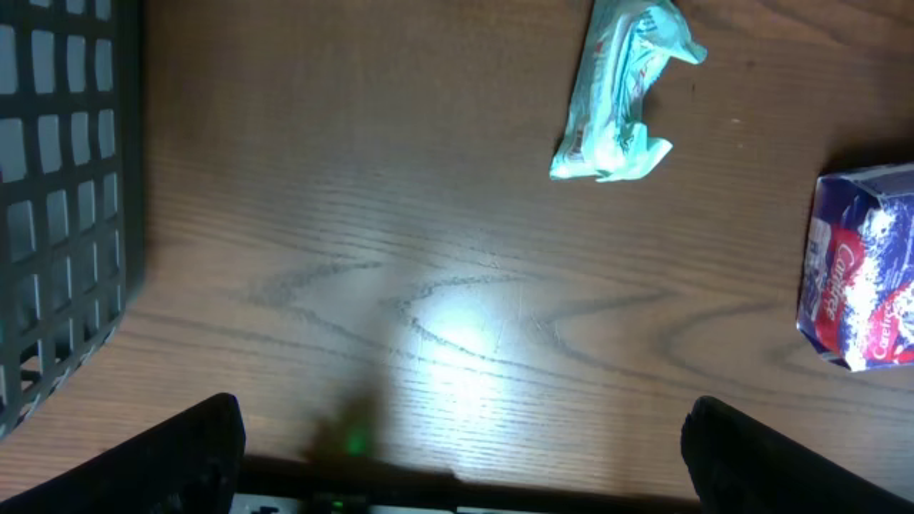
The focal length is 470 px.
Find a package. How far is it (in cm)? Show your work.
Pixel: (854, 313)
Opposite edges: (855, 173), (855, 370)
Apparent size = 370 − 173 = 197 px
True size ≈ 13.1 cm
Distance from the camera = focal length × true size ÷ apparent size = 470 × 13.1 ÷ 197 = 31.3 cm
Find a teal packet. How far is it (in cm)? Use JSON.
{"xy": [639, 34], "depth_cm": 24.7}
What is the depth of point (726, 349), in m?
0.37
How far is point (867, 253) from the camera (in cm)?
28.4
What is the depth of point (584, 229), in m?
0.33
